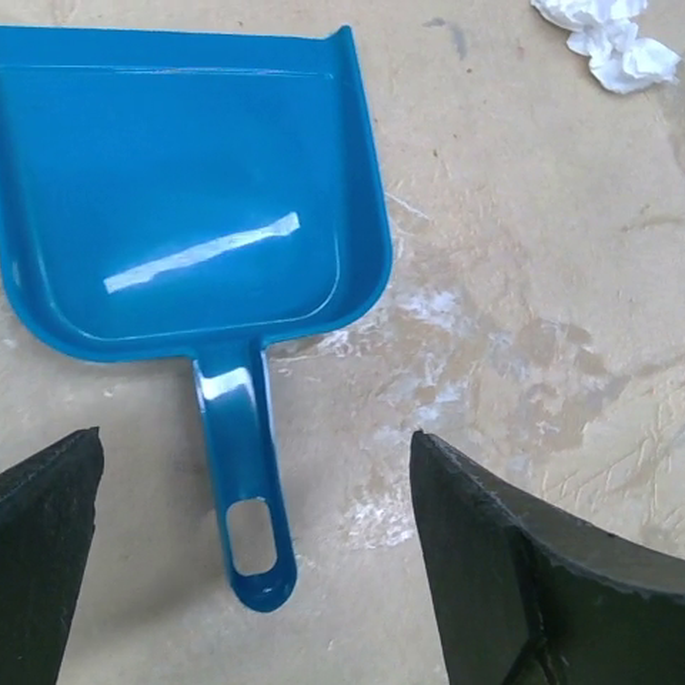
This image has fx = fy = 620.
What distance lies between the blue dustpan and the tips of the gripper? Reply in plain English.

The blue dustpan sits 10.2 cm from the gripper's fingertips.

